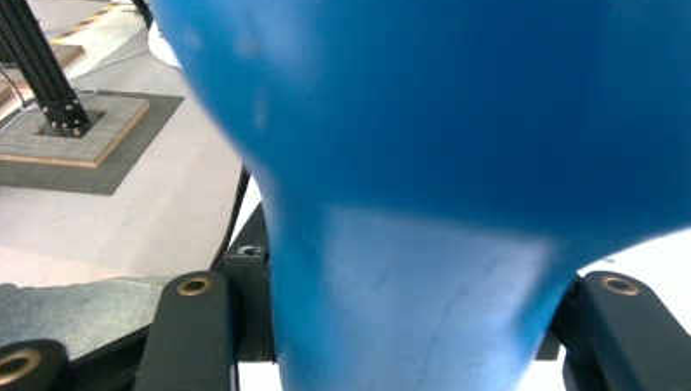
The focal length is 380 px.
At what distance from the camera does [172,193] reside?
1.285 meters

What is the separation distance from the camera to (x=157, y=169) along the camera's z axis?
4.511ft

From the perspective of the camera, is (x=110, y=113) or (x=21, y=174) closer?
(x=21, y=174)

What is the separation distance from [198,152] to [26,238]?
587mm

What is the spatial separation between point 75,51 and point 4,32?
0.848m

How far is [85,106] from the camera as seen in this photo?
1.636 m

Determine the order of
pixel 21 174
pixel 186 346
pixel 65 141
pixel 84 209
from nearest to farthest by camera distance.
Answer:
pixel 186 346, pixel 84 209, pixel 21 174, pixel 65 141

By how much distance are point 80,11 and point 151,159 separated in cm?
185.1

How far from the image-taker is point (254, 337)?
0.084 metres

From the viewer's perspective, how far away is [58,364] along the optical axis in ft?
0.184

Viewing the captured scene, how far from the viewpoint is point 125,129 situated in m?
1.525

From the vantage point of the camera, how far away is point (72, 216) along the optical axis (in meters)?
1.197

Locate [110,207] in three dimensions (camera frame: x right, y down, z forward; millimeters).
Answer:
(-765, 40, 1231)

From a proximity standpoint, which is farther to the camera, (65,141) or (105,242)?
(65,141)

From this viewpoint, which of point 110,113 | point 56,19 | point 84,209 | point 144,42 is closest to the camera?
point 84,209

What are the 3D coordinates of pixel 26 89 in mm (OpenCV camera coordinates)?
(-1435, -477, 1709)

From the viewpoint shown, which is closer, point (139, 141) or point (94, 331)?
point (94, 331)

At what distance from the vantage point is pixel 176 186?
1.314 meters

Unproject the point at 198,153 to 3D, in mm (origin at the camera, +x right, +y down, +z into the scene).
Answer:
(-560, -159, 1450)

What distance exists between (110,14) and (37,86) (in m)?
1.369

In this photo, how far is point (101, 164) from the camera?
1.384 metres

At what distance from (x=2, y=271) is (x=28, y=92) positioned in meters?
1.039

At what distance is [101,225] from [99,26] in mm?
1752
